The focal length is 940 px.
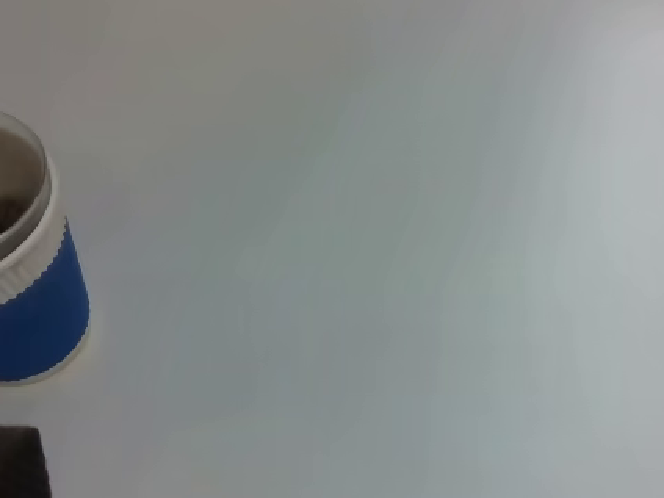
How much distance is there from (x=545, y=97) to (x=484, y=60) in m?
0.043

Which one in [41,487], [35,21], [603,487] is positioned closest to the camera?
[41,487]

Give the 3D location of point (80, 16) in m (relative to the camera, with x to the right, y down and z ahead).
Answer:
(-0.144, -0.133, 0.560)

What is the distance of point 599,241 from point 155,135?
0.231 meters

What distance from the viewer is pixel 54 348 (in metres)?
0.396

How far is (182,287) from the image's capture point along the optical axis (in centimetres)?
43.6

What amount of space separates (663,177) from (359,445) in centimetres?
21.1

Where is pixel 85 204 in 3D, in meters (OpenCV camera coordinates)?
(-0.119, -0.021, 0.469)

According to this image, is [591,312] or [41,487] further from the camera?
[591,312]

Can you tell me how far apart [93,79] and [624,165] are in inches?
11.26

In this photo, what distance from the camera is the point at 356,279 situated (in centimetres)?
43.4

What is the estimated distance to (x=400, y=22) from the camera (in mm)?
549

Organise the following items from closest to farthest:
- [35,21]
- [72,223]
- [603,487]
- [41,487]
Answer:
[41,487], [603,487], [72,223], [35,21]

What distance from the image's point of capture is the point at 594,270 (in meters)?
0.433

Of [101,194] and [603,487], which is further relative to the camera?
[101,194]

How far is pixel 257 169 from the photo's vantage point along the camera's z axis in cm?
48.0

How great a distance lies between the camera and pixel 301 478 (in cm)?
37.4

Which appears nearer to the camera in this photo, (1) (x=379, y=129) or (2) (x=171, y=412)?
(2) (x=171, y=412)

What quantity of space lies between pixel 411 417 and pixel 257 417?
0.064 meters

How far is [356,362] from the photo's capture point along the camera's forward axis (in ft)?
1.335

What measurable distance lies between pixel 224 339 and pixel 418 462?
10.3 centimetres

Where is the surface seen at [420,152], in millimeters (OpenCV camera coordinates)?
(45, -50, 484)

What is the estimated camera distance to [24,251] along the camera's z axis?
0.342 meters
